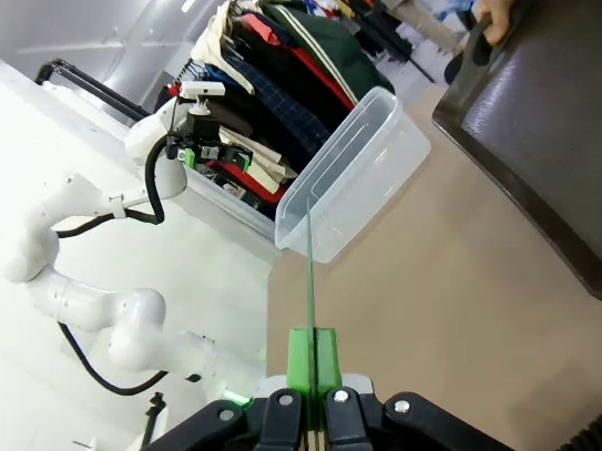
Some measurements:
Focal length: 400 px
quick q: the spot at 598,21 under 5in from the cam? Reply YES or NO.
NO
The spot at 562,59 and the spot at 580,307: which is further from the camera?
the spot at 562,59
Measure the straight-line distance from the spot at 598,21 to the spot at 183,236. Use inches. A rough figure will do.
~75in
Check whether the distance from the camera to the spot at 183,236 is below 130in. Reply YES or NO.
YES
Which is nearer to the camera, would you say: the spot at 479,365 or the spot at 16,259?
the spot at 479,365
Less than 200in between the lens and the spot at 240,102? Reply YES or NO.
YES
